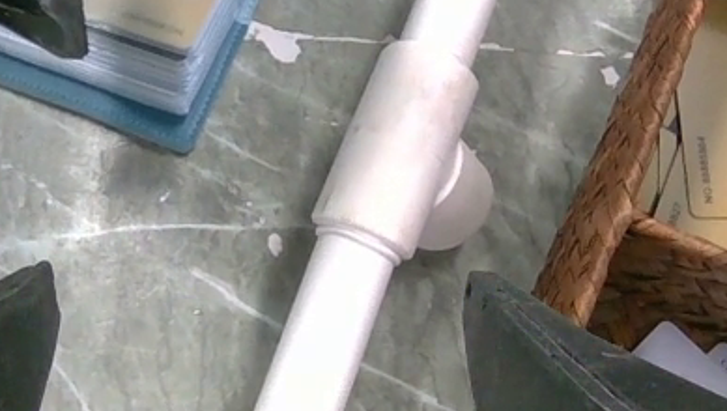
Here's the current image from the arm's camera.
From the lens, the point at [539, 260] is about 30cm away.
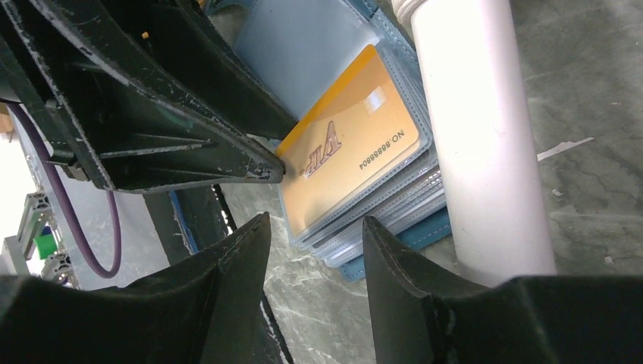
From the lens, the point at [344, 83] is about 15cm away.
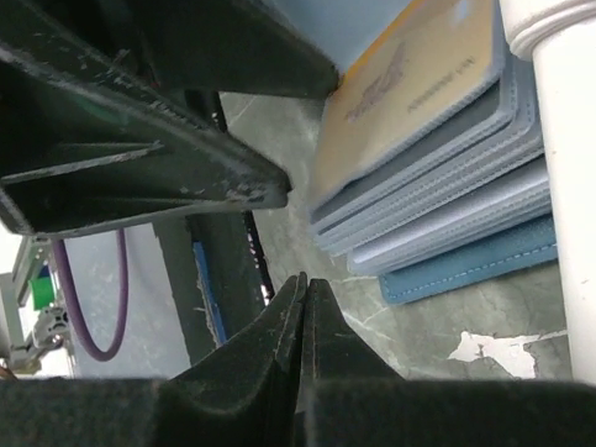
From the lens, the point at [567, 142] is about 9cm away.
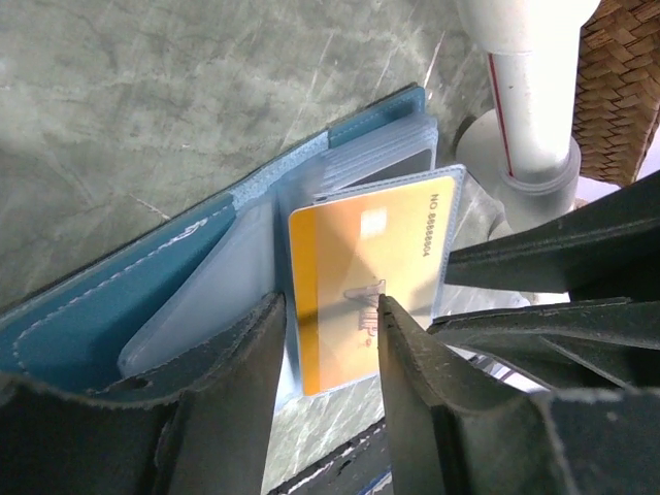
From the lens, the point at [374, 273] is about 15cm away.
